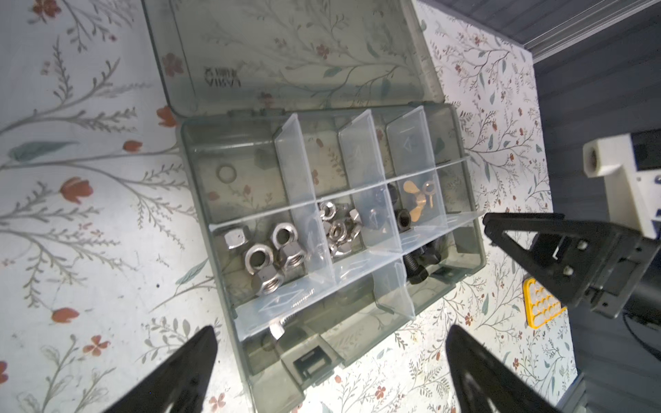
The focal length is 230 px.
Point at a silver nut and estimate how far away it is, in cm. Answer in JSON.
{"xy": [267, 278], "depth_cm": 19.1}
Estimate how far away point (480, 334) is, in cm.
36.3
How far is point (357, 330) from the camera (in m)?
0.228
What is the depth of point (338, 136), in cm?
25.2
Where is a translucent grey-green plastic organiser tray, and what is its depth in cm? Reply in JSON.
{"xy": [304, 92], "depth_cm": 24.0}
